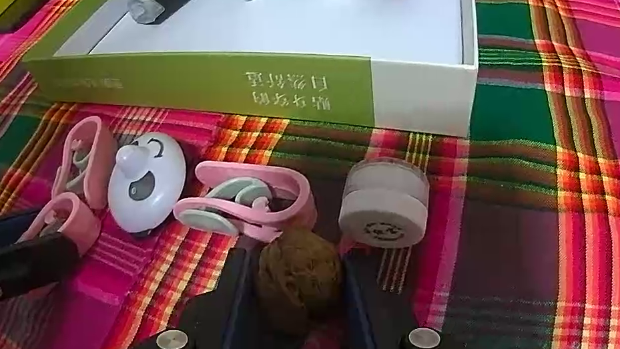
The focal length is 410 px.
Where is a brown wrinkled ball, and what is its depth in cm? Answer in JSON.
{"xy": [296, 283], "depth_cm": 10.7}
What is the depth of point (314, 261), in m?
0.11
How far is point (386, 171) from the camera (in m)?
0.12
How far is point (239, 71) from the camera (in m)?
0.16
